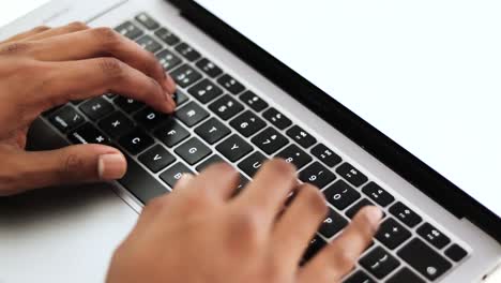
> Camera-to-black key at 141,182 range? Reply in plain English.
The black key at 141,182 lies at roughly 78.5 cm from the camera.
